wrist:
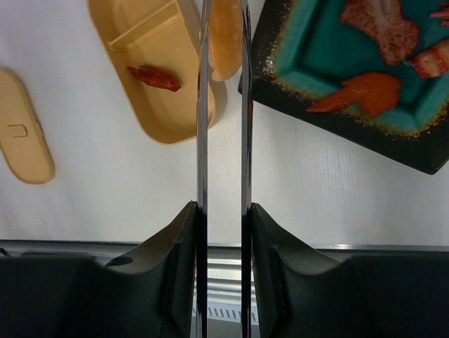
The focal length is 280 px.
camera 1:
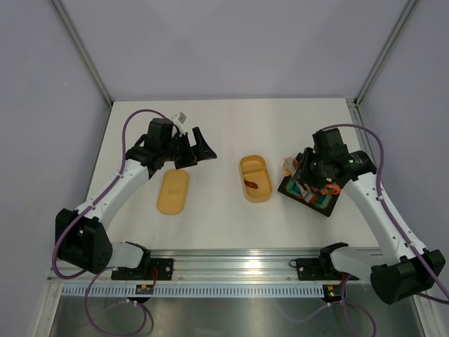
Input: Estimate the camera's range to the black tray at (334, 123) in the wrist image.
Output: Around 10.5 in
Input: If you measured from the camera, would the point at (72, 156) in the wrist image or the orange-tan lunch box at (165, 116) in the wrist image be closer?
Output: The orange-tan lunch box at (165, 116) in the wrist image
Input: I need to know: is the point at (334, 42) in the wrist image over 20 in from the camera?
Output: No
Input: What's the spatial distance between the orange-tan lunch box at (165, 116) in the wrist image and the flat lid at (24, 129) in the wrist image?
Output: Around 10.5 in
